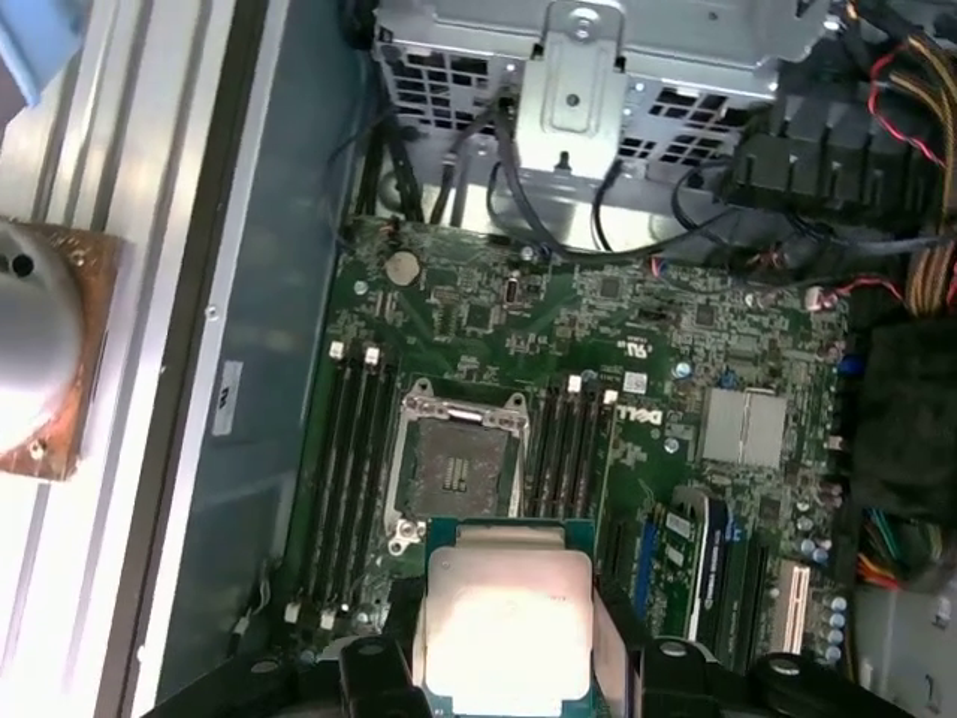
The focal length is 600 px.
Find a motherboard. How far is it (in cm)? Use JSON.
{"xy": [643, 400], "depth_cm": 34.6}
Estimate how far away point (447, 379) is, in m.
0.35
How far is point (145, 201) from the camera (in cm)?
38.2
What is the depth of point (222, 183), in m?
0.20
